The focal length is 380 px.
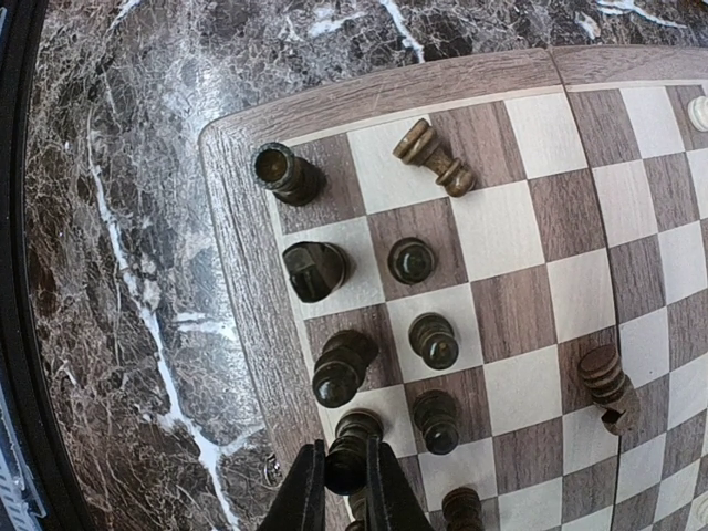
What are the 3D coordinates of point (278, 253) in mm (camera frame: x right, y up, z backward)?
(-23, 4, -133)

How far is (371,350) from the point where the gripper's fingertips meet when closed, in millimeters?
41

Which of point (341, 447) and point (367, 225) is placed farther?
point (367, 225)

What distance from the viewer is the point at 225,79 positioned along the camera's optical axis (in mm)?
157

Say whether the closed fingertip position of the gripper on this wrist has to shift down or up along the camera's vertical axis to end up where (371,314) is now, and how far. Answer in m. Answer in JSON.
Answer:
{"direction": "up", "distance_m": 0.035}

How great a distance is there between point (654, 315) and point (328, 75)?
0.569ft

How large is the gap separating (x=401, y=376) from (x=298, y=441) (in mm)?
48

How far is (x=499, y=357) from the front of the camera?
4.98 inches

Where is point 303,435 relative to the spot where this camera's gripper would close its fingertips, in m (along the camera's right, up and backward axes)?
(-0.016, -0.013, -0.042)

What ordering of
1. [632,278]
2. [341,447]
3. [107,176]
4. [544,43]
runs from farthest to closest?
[107,176]
[544,43]
[632,278]
[341,447]

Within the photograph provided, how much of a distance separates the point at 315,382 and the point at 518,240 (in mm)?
84

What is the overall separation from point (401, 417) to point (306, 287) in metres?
0.069

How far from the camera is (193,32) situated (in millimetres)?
158

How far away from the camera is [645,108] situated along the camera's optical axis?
0.115 metres

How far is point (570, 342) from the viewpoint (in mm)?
123

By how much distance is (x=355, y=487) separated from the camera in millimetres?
71

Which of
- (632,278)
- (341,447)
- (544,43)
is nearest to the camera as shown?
(341,447)

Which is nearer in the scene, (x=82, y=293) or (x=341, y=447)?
(x=341, y=447)

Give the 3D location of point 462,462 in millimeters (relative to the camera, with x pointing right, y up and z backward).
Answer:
(47, -77, -129)

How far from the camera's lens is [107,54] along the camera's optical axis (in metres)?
0.163

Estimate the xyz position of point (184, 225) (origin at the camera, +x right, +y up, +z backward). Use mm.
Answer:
(-73, 19, -162)

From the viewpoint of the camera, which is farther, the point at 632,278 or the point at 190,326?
the point at 190,326

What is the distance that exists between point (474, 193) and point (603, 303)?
67 millimetres

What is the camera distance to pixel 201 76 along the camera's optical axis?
0.158 metres

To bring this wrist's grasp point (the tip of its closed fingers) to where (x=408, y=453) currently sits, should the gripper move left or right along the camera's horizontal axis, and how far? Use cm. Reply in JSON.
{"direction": "right", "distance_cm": 2.5}

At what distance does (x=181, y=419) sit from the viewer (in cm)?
16.6

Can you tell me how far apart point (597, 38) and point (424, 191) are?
0.449 feet
